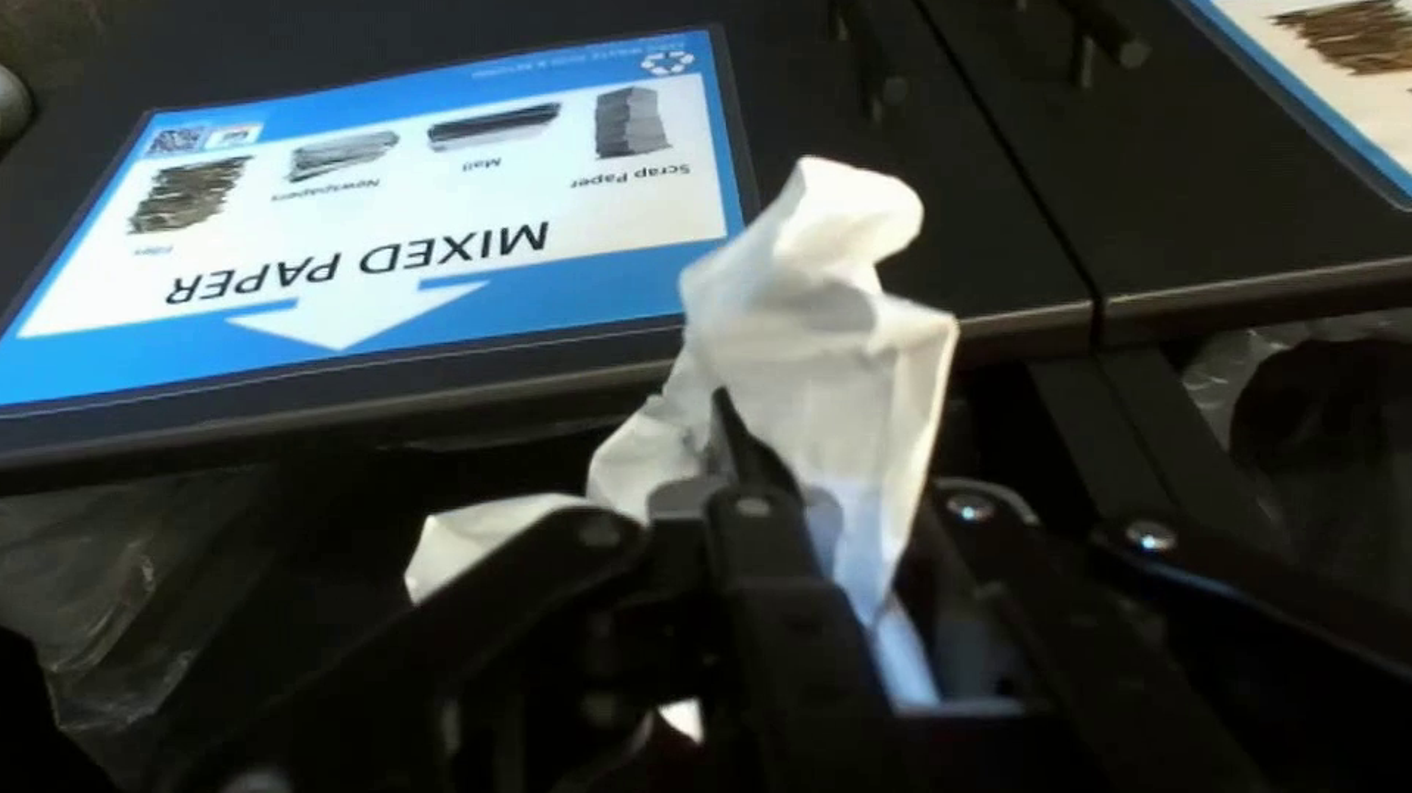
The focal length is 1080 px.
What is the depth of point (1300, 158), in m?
0.351
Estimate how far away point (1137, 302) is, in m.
0.315
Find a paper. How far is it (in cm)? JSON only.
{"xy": [851, 436], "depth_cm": 14.5}
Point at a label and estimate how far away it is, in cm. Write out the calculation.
Location: (458, 208)
Edges: (49, 265), (735, 168)
Apparent span = √((735 − 49)² + (265 − 168)²) = 693 px
True span ≈ 27.4 cm
Depth = focal length × true span ÷ apparent span = 1080 × 27.4 ÷ 693 = 42.7 cm
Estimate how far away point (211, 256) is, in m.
0.416
